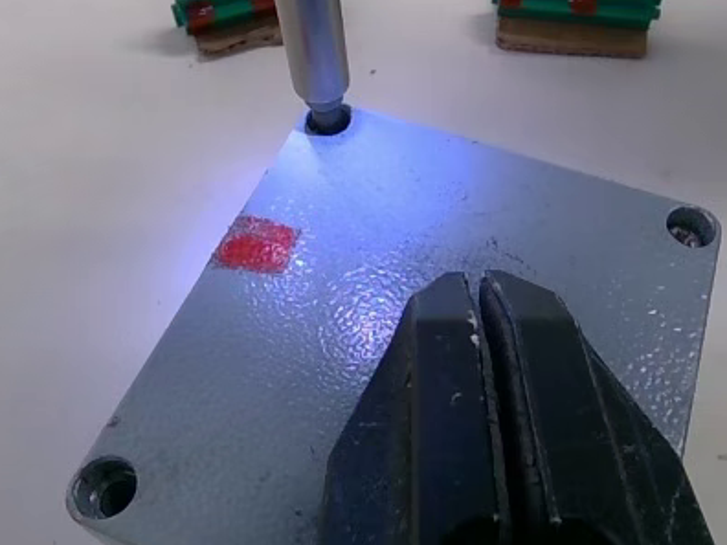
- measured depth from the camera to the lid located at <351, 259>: 112 mm
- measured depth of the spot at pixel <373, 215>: 115 mm
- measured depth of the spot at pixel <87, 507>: 95 mm
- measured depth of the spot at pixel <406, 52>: 201 mm
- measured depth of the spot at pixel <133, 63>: 201 mm
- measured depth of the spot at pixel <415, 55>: 200 mm
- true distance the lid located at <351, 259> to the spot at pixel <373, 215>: 8 mm
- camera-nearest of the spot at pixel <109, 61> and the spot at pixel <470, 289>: The spot at pixel <470, 289>
